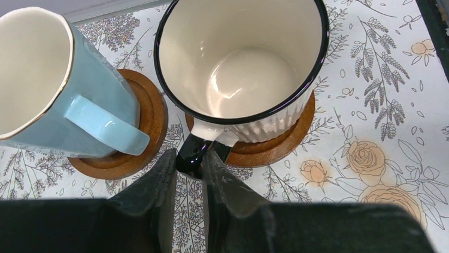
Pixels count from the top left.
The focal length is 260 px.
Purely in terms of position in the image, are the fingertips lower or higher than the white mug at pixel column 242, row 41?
Lower.

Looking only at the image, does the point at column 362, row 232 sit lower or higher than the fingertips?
Lower.

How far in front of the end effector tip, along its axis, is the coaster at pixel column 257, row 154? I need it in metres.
Roughly 0.03 m.

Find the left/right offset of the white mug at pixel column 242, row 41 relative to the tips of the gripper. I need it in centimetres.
4 cm to the right.

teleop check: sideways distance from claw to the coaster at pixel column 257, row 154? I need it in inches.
2 in to the right.

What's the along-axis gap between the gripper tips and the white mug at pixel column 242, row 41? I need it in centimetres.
Roughly 9 cm.

